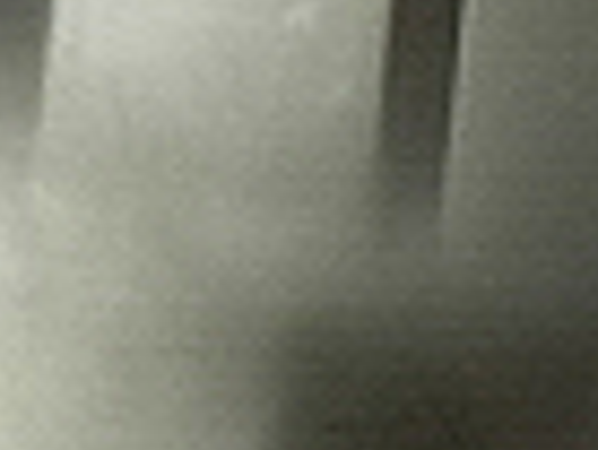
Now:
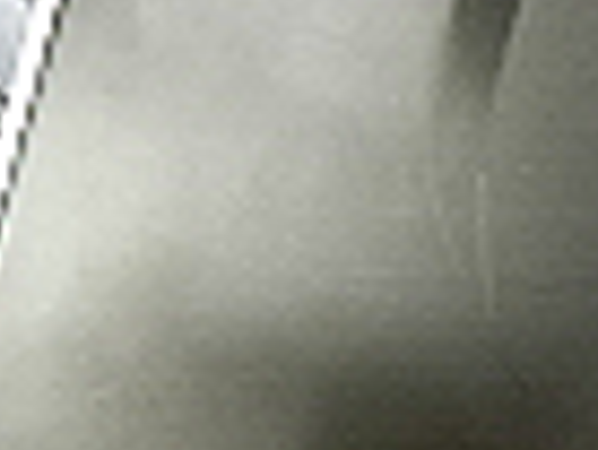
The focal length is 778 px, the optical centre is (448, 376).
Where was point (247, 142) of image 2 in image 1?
[183, 310]
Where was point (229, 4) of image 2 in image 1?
[132, 165]
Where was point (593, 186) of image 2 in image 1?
[566, 268]
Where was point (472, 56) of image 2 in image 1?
[410, 158]
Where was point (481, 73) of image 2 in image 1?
[423, 175]
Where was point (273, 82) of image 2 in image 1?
[197, 238]
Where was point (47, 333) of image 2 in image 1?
out of view
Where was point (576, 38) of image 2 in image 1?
[521, 111]
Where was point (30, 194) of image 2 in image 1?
out of view
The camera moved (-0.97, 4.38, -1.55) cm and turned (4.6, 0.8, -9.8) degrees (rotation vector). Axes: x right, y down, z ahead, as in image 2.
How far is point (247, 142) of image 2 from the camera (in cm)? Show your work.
In image 1: (183, 310)
Lens distortion: small
Without the rotation = (183, 310) rotated by (-4.6, -0.8, 9.8) degrees = (182, 327)
Shift in y = 327 - 142 = 185 px
Pixels from centre = 327 - 376 = -49 px
Depth = (focal length * move down - pixels from centre * move ahead) / shift = (778 * 4.38 - (-49) * (-1.55)) / 185 = (3407.64 - 75.95) / 185 = 3331.69 / 185 = 18.0 cm
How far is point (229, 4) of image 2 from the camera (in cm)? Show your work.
In image 1: (132, 165)
Lens distortion: small
Without the rotation = (132, 165) rotated by (-4.6, -0.8, 9.8) degrees = (161, 179)
Shift in y = 179 - 4 = 175 px
Pixels from centre = 179 - 376 = -197 px
Depth = (focal length * move down - pixels from centre * move ahead) / shift = (778 * 4.38 - (-197) * (-1.55)) / 175 = (3407.64 - 305.35) / 175 = 3102.29 / 175 = 17.7 cm
